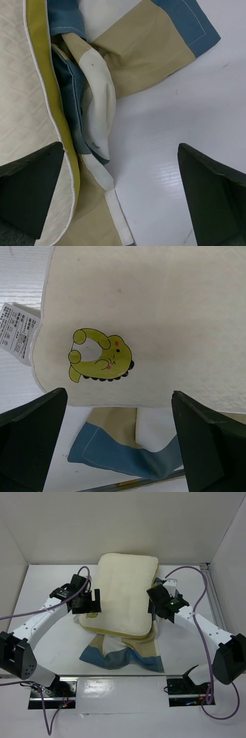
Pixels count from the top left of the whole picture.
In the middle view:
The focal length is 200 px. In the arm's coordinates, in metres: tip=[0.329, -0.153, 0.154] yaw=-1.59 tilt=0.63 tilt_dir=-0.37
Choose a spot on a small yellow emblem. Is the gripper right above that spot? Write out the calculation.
Small yellow emblem: pixel (100, 355)
Going straight down, the gripper lands at: (107, 372)
Offset right in the image ≈ -0.005 m
Offset up in the image ≈ 0.017 m
Image right, in the arm's axes = (cos(yaw), sin(yaw)) = (cos(-1.59), sin(-1.59)) = (-0.019, -1.000)
Image up, in the arm's axes = (-sin(yaw), cos(yaw)) = (1.000, -0.019)
Move = offset right · image right + offset up · image up = -0.005 · (-0.019, -1.000) + 0.017 · (1.000, -0.019) = (0.017, 0.005) m
Target = tip + move = (0.329, -0.153) + (0.017, 0.005) = (0.346, -0.148) m
Length of the move = √(0.017² + 0.005²) = 0.018 m
Lined up (within 0.02 m)? 0.018 < 0.02, so yes
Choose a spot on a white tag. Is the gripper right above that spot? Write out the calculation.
White tag: pixel (15, 332)
Going straight down, the gripper lands at: (107, 372)
Offset right in the image ≈ -0.093 m
Offset up in the image ≈ 0.034 m
Image right, in the arm's axes = (cos(yaw), sin(yaw)) = (cos(-1.59), sin(-1.59)) = (-0.019, -1.000)
Image up, in the arm's axes = (-sin(yaw), cos(yaw)) = (1.000, -0.019)
Move = offset right · image right + offset up · image up = -0.093 · (-0.019, -1.000) + 0.034 · (1.000, -0.019) = (0.036, 0.092) m
Target = tip + move = (0.329, -0.153) + (0.036, 0.092) = (0.365, -0.061) m
Length of the move = √(0.036² + 0.092²) = 0.099 m
Lined up (within 0.02 m)? 0.099 ≥ 0.02, so no
